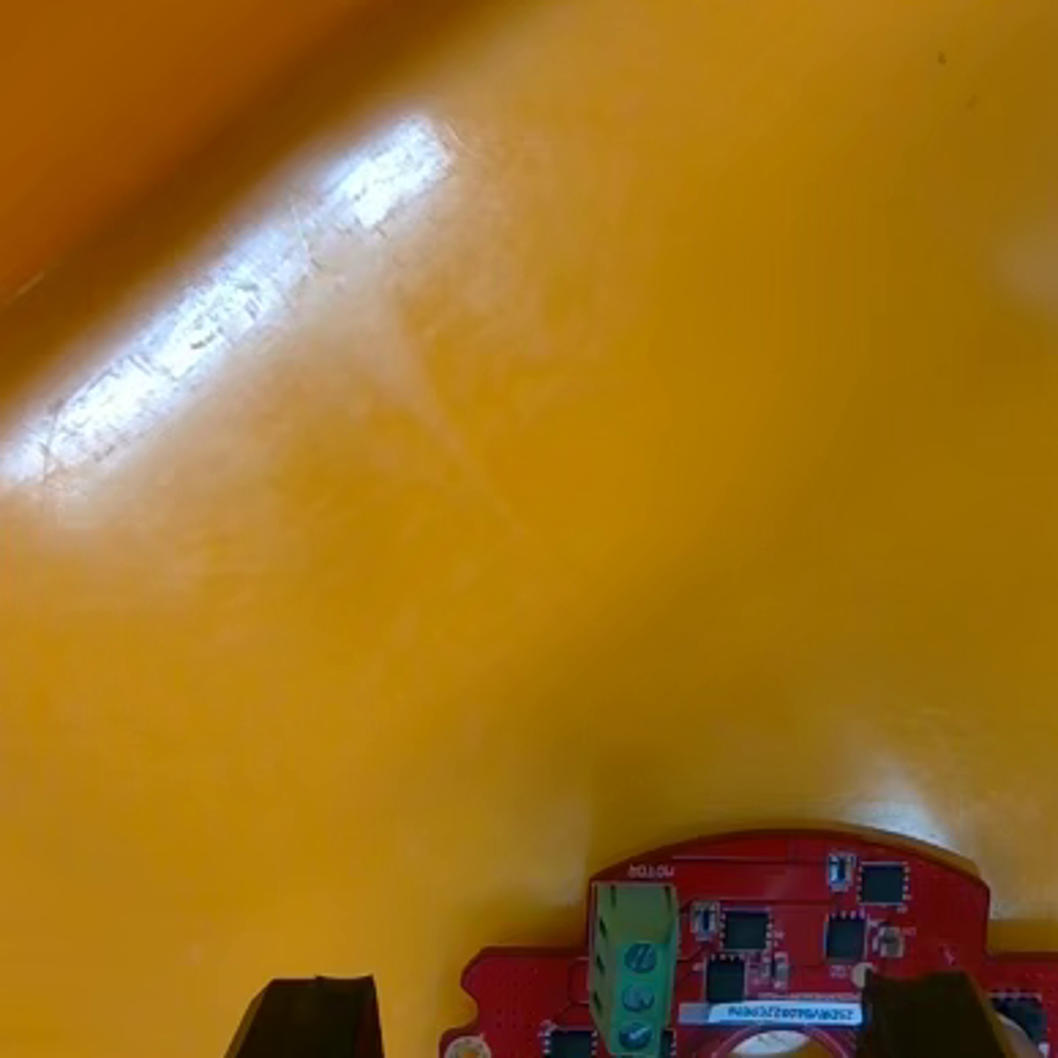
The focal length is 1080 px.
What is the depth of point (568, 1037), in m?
0.140
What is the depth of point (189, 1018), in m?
0.145
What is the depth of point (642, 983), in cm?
13.3
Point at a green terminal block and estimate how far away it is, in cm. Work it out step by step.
Location: (633, 939)
Edge pixels: (627, 1056), (637, 884)
Size in pixels = √((637 − 627)² + (1056 − 884)²) = 172 px
Physical size ≈ 2.1 cm
Depth = focal length × physical size / size in pixels = 1080 × 2.1 / 172 = 13.2 cm
